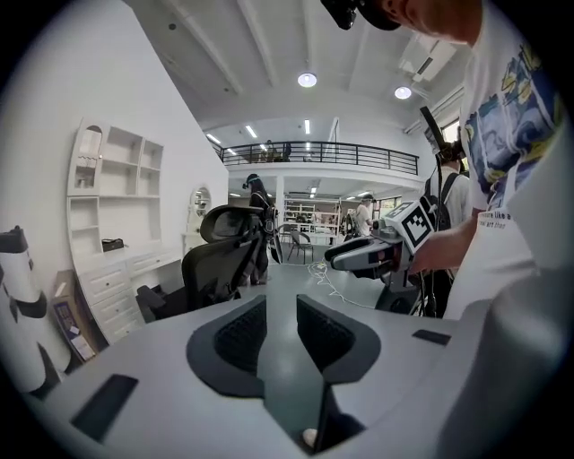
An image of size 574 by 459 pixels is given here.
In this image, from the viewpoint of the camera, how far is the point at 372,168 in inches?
155.96

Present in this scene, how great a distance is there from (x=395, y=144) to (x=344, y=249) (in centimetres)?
645.3

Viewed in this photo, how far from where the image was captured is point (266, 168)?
14.859ft

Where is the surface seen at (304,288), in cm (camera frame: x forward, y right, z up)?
(189.7, 28.2, -89.9)

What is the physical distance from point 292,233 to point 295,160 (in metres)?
3.29

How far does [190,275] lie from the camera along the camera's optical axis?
1.324 ft

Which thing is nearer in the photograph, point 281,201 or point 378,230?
point 378,230

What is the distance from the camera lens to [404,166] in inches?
152.41

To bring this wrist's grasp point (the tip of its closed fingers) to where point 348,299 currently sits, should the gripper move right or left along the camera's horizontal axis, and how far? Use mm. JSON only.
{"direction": "right", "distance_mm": 833}

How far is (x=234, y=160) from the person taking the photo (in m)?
4.90

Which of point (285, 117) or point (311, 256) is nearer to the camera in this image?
point (311, 256)

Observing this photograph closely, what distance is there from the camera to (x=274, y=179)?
16.295ft

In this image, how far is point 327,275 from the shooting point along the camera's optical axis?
90.62 inches

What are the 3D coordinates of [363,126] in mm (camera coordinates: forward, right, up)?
(4093, 3047, 3955)

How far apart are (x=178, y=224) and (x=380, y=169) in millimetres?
5723

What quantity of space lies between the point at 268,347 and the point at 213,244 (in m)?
1.05

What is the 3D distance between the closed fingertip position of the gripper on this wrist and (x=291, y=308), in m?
1.61

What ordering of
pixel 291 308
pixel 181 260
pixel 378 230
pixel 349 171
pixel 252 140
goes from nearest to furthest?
pixel 378 230 → pixel 181 260 → pixel 291 308 → pixel 349 171 → pixel 252 140

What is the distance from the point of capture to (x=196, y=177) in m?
1.98

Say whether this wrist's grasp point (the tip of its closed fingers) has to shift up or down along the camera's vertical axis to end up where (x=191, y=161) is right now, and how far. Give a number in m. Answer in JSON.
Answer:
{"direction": "up", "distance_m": 1.130}

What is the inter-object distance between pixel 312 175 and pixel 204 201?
136.13 inches

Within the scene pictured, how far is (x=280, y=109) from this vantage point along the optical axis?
4.38m

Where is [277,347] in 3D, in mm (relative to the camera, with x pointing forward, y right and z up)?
(916, -66, -1008)

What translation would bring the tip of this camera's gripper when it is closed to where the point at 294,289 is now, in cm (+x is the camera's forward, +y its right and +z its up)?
(176.7, 12.6, -84.7)

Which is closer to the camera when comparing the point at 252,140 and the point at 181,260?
the point at 181,260

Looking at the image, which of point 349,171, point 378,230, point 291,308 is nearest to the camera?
point 378,230

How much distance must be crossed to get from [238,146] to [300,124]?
3.10 meters
